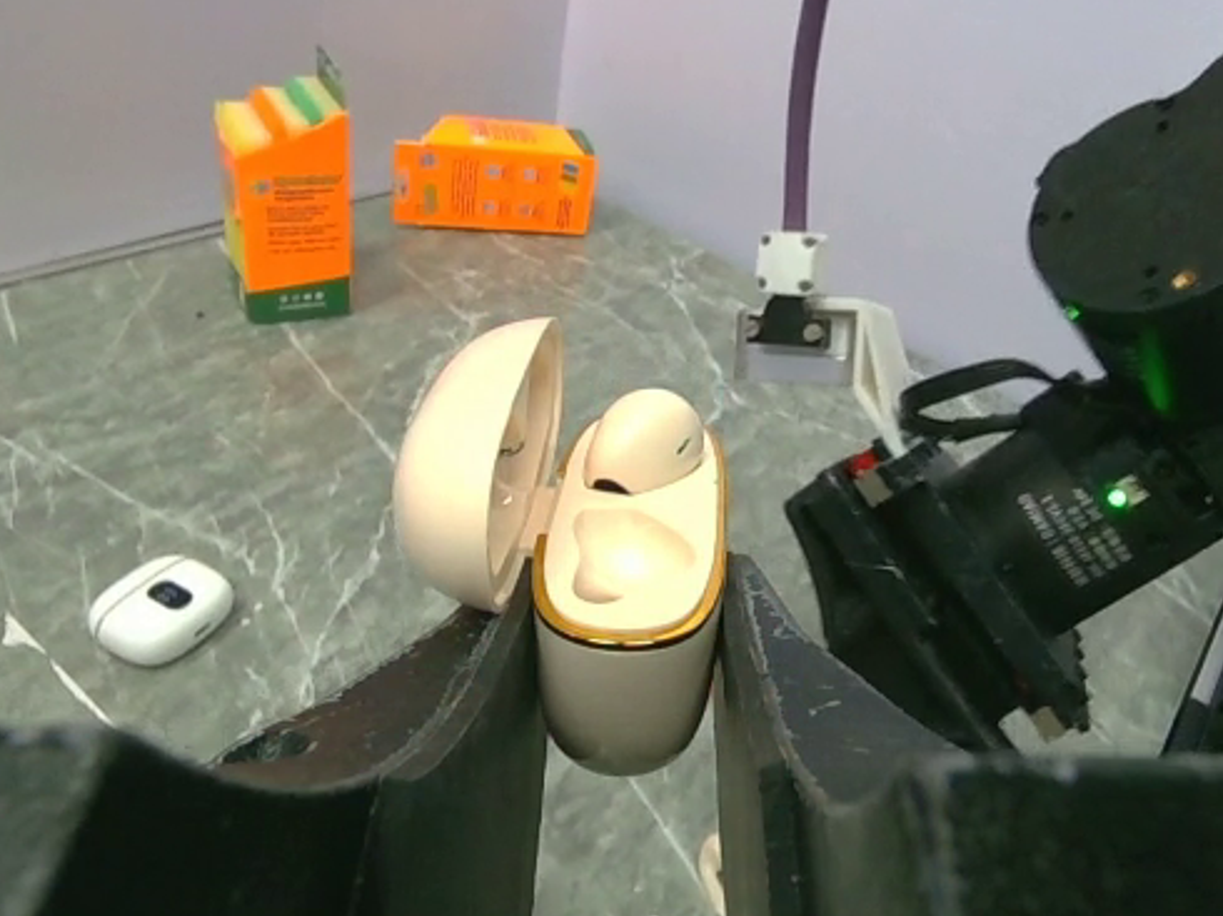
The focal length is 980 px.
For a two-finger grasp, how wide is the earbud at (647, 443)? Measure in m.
0.015 m.
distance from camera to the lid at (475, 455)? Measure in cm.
10.7 cm.
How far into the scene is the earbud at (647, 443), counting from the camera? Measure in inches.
5.1 in.
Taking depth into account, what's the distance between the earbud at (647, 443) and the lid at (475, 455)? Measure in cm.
3.0 cm.
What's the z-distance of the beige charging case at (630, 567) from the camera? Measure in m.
0.117 m.
